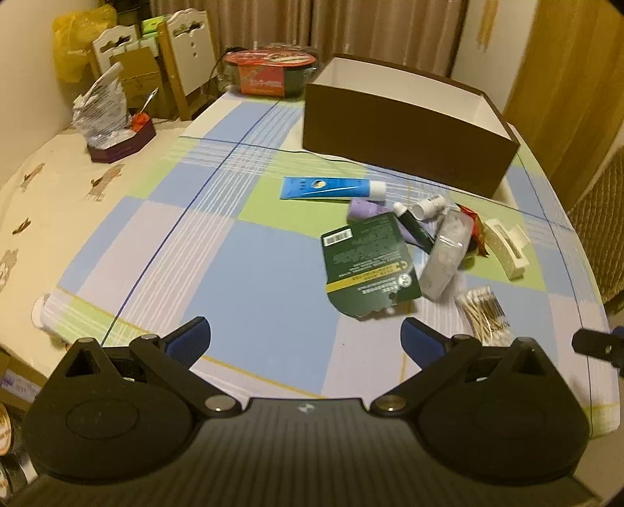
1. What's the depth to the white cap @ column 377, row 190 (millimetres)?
366 mm.
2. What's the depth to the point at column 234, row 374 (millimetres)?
231 mm.
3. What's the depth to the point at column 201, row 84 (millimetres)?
1146 mm.
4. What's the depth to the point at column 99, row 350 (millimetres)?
70 mm.
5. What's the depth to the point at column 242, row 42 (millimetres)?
1380 mm.
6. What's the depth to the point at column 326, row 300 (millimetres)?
286 mm.
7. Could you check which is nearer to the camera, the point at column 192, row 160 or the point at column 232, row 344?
The point at column 232, row 344.
